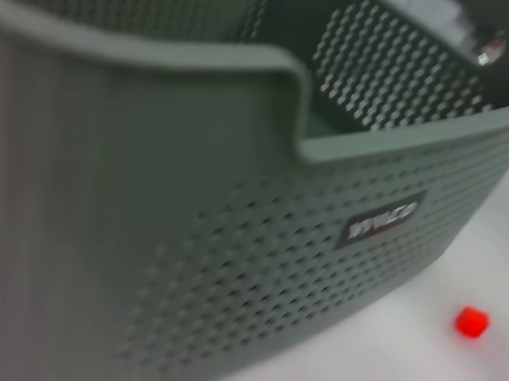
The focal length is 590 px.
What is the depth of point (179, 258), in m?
0.196
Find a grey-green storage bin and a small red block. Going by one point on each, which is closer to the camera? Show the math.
Grey-green storage bin: pixel (272, 236), depth: about 22.1 cm
Small red block: pixel (472, 323), depth: about 37.8 cm
Compare the depths: 22.1 < 37.8
Answer: grey-green storage bin
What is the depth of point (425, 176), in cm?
27.1
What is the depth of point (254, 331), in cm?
26.5
